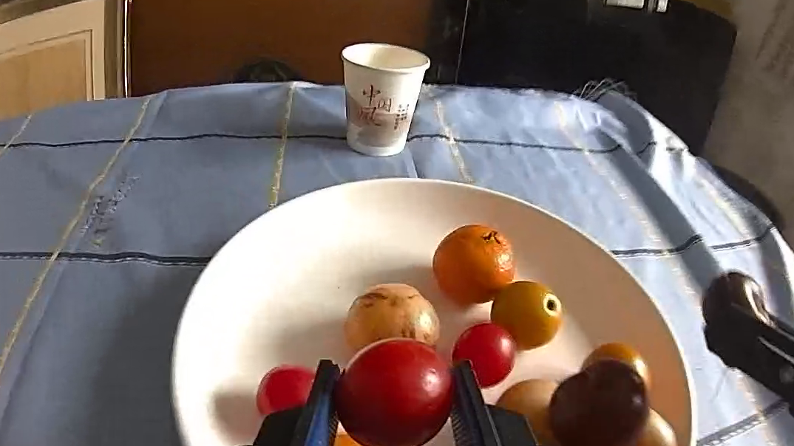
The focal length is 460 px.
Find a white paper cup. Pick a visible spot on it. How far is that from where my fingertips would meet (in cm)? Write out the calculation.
Where the fingertips would meet: pixel (392, 381), depth ≈ 13.1 cm
White paper cup: pixel (384, 98), depth ≈ 34.4 cm
Ahead = object depth − fingertip depth = 34.4 − 13.1 = 21.3 cm
Right of the fingertips ≈ -0.7 cm
Down from the fingertips ≈ -16.5 cm
Total distance = √(ahead² + right² + down²) = √(21.3² + (-0.7)² + (-16.5)²) = 27.0 cm
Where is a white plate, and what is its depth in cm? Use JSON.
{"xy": [223, 323], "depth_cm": 20.5}
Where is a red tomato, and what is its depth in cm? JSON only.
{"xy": [393, 395], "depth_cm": 10.2}
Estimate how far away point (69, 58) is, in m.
0.847
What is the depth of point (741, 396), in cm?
23.2
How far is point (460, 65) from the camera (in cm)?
108.0
